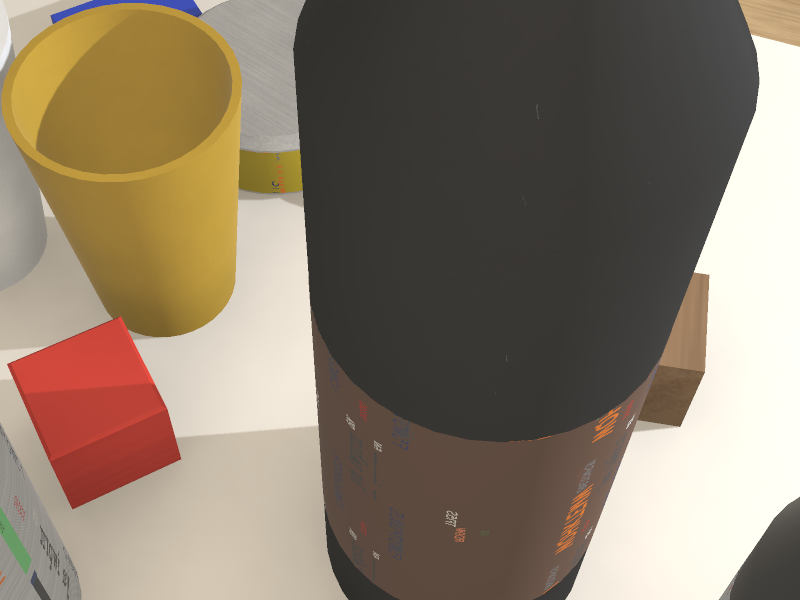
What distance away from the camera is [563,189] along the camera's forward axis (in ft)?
0.706

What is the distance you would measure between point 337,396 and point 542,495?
5.6cm

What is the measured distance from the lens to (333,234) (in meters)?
0.251

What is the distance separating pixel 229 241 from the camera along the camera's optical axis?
451mm

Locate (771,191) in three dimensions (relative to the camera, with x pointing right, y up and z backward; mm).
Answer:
(151, 44, -521)

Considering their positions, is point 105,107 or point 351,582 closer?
point 351,582

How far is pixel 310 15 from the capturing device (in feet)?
0.782

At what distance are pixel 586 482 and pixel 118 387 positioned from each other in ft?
0.560

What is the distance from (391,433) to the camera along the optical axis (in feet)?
0.973

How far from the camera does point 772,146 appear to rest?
0.533m

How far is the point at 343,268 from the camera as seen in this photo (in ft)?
0.842

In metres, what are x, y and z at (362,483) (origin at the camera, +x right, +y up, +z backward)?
(-0.010, -0.048, -0.333)

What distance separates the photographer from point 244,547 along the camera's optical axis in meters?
0.433

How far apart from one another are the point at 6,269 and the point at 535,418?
0.269 meters

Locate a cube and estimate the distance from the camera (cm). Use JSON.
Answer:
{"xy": [96, 411], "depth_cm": 41.5}

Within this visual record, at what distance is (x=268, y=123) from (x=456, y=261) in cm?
27.3

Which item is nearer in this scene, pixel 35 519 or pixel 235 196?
pixel 35 519

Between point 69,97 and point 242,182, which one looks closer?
point 69,97
